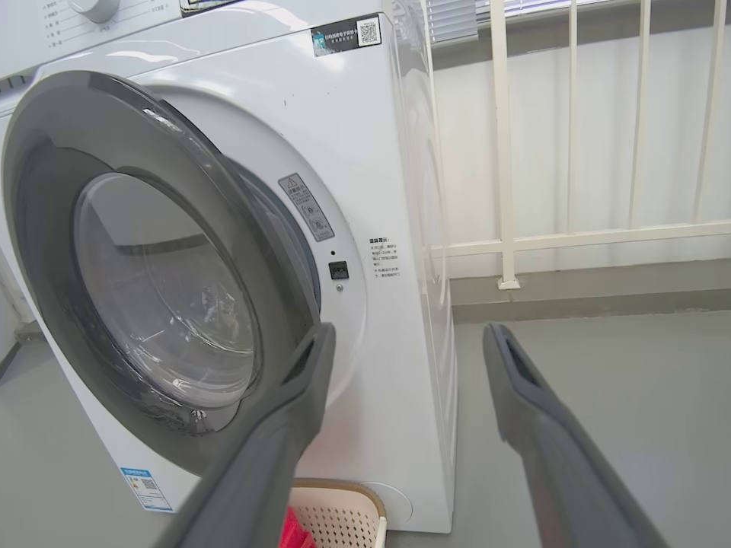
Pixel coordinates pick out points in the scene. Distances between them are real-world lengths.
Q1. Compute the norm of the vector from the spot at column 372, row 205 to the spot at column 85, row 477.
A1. approximately 96.5 centimetres

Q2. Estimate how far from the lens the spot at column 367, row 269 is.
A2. approximately 42.6 centimetres

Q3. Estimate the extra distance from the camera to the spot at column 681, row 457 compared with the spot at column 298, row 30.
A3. approximately 23.1 centimetres

